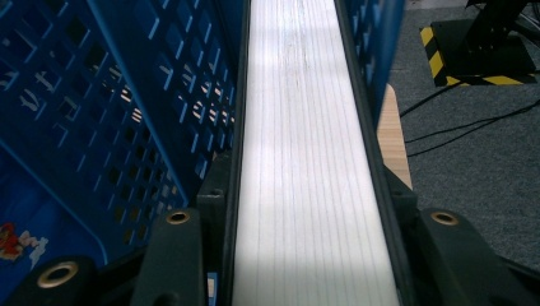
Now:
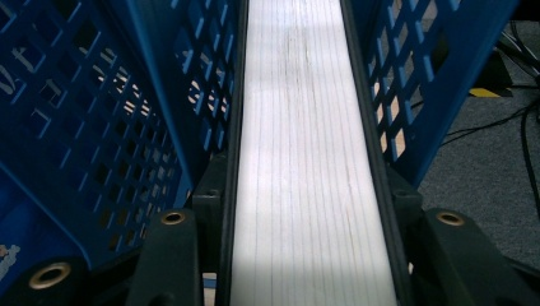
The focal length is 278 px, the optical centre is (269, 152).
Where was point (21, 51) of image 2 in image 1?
[42, 74]
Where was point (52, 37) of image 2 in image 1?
[66, 61]
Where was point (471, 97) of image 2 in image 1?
[490, 86]
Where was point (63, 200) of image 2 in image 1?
[80, 199]
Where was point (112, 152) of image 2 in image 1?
[123, 156]
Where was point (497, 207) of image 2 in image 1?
[521, 199]
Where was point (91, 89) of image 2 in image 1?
[101, 103]
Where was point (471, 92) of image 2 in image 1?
[490, 80]
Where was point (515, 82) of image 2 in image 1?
[538, 67]
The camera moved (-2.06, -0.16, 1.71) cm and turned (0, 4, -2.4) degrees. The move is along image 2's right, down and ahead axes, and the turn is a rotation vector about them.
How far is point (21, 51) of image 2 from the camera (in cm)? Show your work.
Same point in image 1: (42, 74)
Lens distortion: small
Corrected for the turn = (42, 74) rotated by (0, -4, 2.4) degrees = (11, 59)
Disparity in x = 11 - 21 = -10 px
Pixels from centre = 11 - 269 = -258 px
Depth = (focal length × move right - pixels from centre × move ahead) / disparity = (278 × (-2.06) - (-258) × 1.71) / (-10) = (-572.68 - (-441.18)) / (-10) = -131.5 / (-10) = 13.2 cm
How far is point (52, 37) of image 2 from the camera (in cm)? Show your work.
Same point in image 1: (66, 61)
Lens distortion: small
Corrected for the turn = (66, 61) rotated by (0, -4, 2.4) degrees = (39, 47)
Disparity in x = 39 - 52 = -13 px
Pixels from centre = 39 - 269 = -230 px
Depth = (focal length × move right - pixels from centre × move ahead) / disparity = (278 × (-2.06) - (-230) × 1.71) / (-13) = (-572.68 - (-393.3)) / (-13) = -179.38 / (-13) = 13.8 cm
